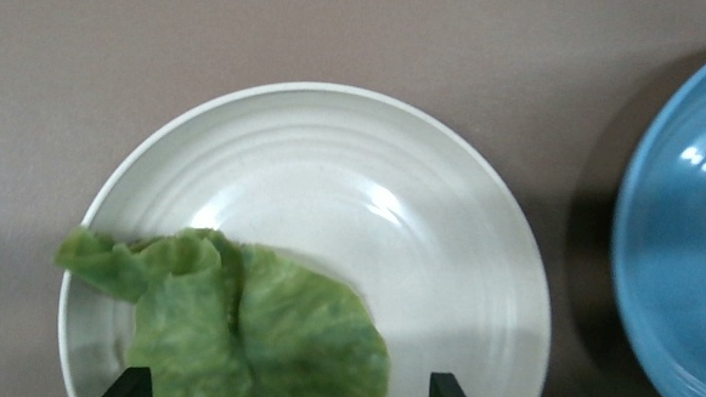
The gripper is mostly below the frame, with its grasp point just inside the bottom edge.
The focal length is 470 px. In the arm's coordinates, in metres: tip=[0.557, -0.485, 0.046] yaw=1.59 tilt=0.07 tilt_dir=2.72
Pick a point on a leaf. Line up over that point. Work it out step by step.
Leaf: pixel (250, 357)
Where the gripper would land: (294, 362)
Gap right in the picture ~ -0.018 m
Gap up in the picture ~ 0.002 m
Picture right, in the arm's axes = (cos(yaw), sin(yaw)) = (cos(1.59), sin(1.59)) = (-0.019, 1.000)
Picture up, in the arm's axes = (-sin(yaw), cos(yaw)) = (-1.000, -0.019)
Move = gap right * picture right + gap up * picture up = -0.018 * (-0.019, 1.000) + 0.002 * (-1.000, -0.019) = (-0.002, -0.018) m
Goal = tip + move = (0.557, -0.485) + (-0.002, -0.018) = (0.555, -0.503) m
Length of the move = sqrt((-0.002)**2 + (-0.018)**2) = 0.018 m
Lined up already (within 0.02 m)? 0.018 < 0.02, so yes
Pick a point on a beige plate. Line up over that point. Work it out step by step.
Beige plate: pixel (414, 223)
Where the gripper would land: (294, 362)
Gap right in the picture ~ 0.054 m
Gap up in the picture ~ 0.057 m
Picture right, in the arm's axes = (cos(yaw), sin(yaw)) = (cos(1.59), sin(1.59)) = (-0.019, 1.000)
Picture up, in the arm's axes = (-sin(yaw), cos(yaw)) = (-1.000, -0.019)
Move = gap right * picture right + gap up * picture up = 0.054 * (-0.019, 1.000) + 0.057 * (-1.000, -0.019) = (-0.058, 0.053) m
Goal = tip + move = (0.557, -0.485) + (-0.058, 0.053) = (0.499, -0.432) m
Length of the move = sqrt((-0.058)**2 + 0.053**2) = 0.079 m
Lined up already (within 0.02 m)? 0.079 >= 0.02, so no
